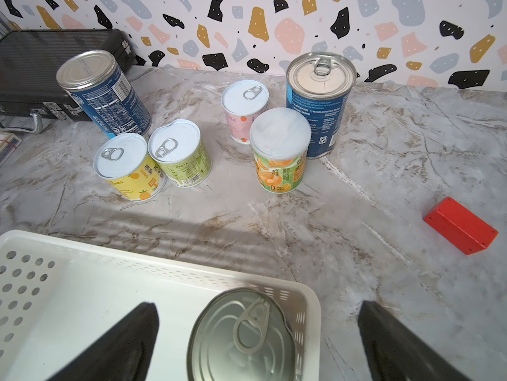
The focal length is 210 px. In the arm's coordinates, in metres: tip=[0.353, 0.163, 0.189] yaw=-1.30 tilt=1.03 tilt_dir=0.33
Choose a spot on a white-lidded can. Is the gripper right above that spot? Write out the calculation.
White-lidded can: pixel (175, 146)
Spot straight below the gripper: (270, 321)
Offset right in the image ≈ -0.131 m
Offset up in the image ≈ 0.198 m
Image right, in the arm's axes = (cos(yaw), sin(yaw)) = (cos(-1.30), sin(-1.30)) = (0.267, -0.964)
Image up, in the arm's axes = (-sin(yaw), cos(yaw)) = (0.964, 0.267)
Move = offset right × image right + offset up × image up = -0.131 × (0.267, -0.964) + 0.198 × (0.964, 0.267) = (0.156, 0.179) m
Goal = tip + move = (0.353, 0.163) + (0.156, 0.179) = (0.509, 0.342) m
Distance to move = √(0.156² + 0.179²) = 0.237 m
Lined up (within 0.02 m)? 0.237 ≥ 0.02, so no
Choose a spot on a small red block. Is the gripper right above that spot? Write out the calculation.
Small red block: pixel (452, 220)
Spot straight below the gripper: (270, 321)
Offset right in the image ≈ 0.211 m
Offset up in the image ≈ 0.101 m
Image right, in the arm's axes = (cos(yaw), sin(yaw)) = (cos(-1.30), sin(-1.30)) = (0.267, -0.964)
Image up, in the arm's axes = (-sin(yaw), cos(yaw)) = (0.964, 0.267)
Move = offset right × image right + offset up × image up = 0.211 × (0.267, -0.964) + 0.101 × (0.964, 0.267) = (0.154, -0.176) m
Goal = tip + move = (0.353, 0.163) + (0.154, -0.176) = (0.507, -0.013) m
Distance to move = √(0.154² + (-0.176)²) = 0.234 m
Lined up (within 0.02 m)? 0.234 ≥ 0.02, so no
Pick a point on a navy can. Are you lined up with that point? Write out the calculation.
Navy can: pixel (90, 77)
Spot straight below the gripper: (270, 321)
Offset right in the image ≈ -0.252 m
Offset up in the image ≈ 0.283 m
Image right, in the arm's axes = (cos(yaw), sin(yaw)) = (cos(-1.30), sin(-1.30)) = (0.267, -0.964)
Image up, in the arm's axes = (-sin(yaw), cos(yaw)) = (0.964, 0.267)
Move = offset right × image right + offset up × image up = -0.252 × (0.267, -0.964) + 0.283 × (0.964, 0.267) = (0.206, 0.318) m
Goal = tip + move = (0.353, 0.163) + (0.206, 0.318) = (0.559, 0.481) m
Distance to move = √(0.206² + 0.318²) = 0.379 m
Lined up (within 0.02 m)? 0.379 ≥ 0.02, so no
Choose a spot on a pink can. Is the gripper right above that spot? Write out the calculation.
Pink can: pixel (246, 94)
Spot straight below the gripper: (270, 321)
Offset right in the image ≈ -0.035 m
Offset up in the image ≈ 0.291 m
Image right, in the arm's axes = (cos(yaw), sin(yaw)) = (cos(-1.30), sin(-1.30)) = (0.267, -0.964)
Image up, in the arm's axes = (-sin(yaw), cos(yaw)) = (0.964, 0.267)
Move = offset right × image right + offset up × image up = -0.035 × (0.267, -0.964) + 0.291 × (0.964, 0.267) = (0.271, 0.111) m
Goal = tip + move = (0.353, 0.163) + (0.271, 0.111) = (0.624, 0.274) m
Distance to move = √(0.271² + 0.111²) = 0.293 m
Lined up (within 0.02 m)? 0.293 ≥ 0.02, so no
